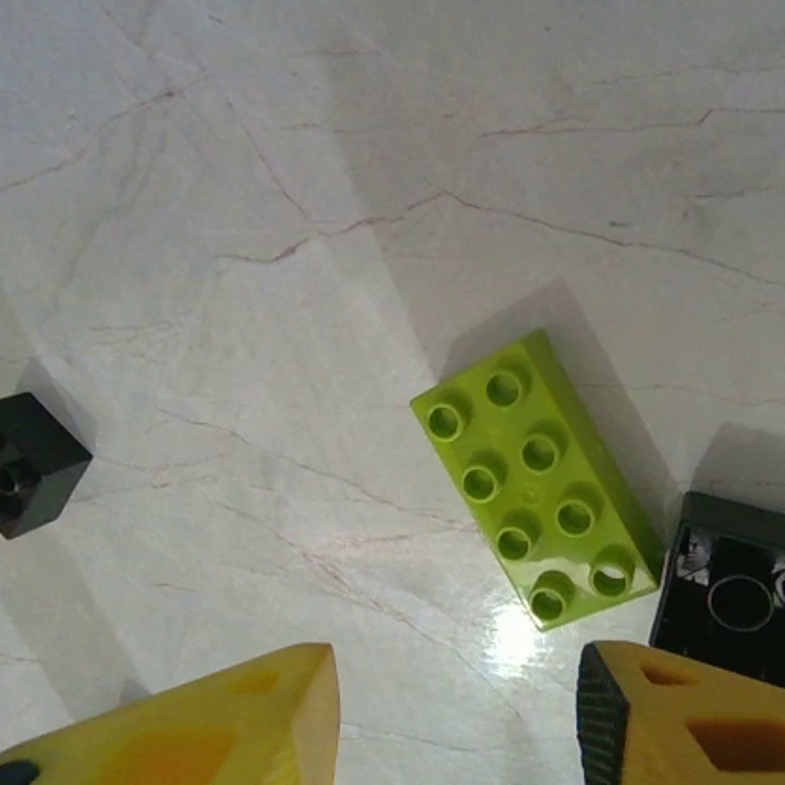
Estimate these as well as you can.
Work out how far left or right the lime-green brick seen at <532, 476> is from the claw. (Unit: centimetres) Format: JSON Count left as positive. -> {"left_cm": -1.7}
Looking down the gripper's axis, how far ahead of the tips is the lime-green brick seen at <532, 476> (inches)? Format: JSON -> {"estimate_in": 2.9}
